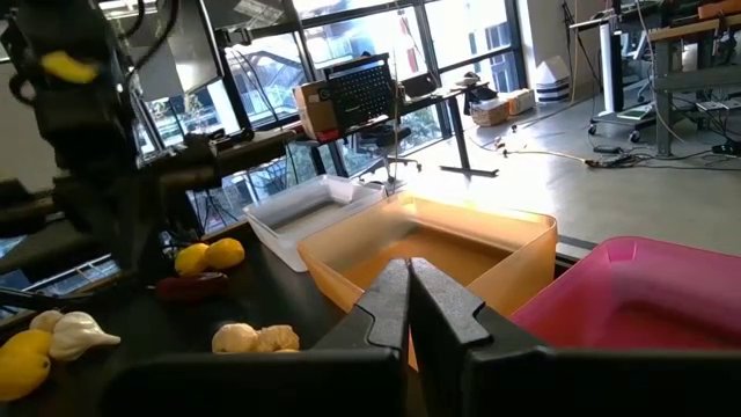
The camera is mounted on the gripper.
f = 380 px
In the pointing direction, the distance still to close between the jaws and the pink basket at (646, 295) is 15 cm.
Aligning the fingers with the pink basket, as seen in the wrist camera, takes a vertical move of 11 cm down.
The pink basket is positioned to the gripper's right.
